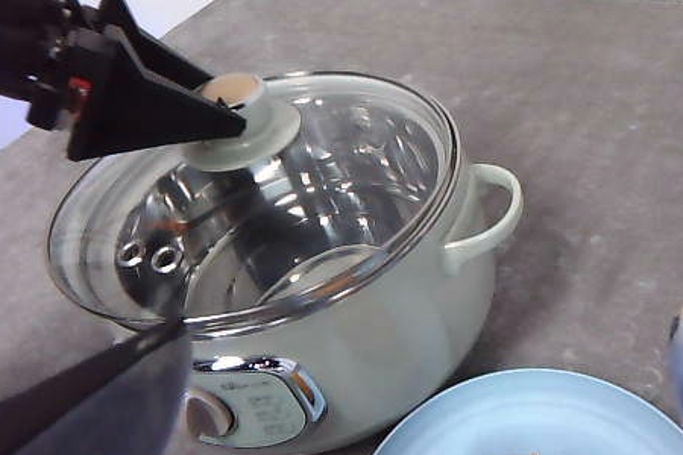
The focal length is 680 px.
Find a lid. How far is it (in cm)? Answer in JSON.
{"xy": [232, 235], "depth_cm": 51.0}
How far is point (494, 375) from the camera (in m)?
0.413
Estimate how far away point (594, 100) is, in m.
0.645
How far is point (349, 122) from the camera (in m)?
0.474
